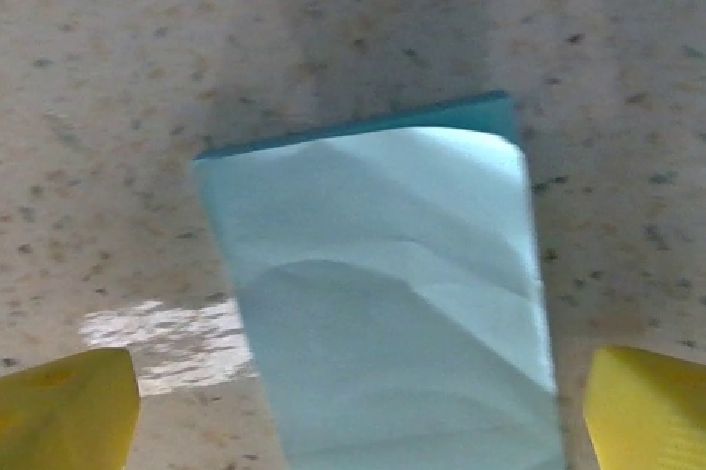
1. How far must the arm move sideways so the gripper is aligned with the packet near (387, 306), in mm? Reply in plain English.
About 5mm right.
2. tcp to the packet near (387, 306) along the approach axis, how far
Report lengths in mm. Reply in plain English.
10mm more.
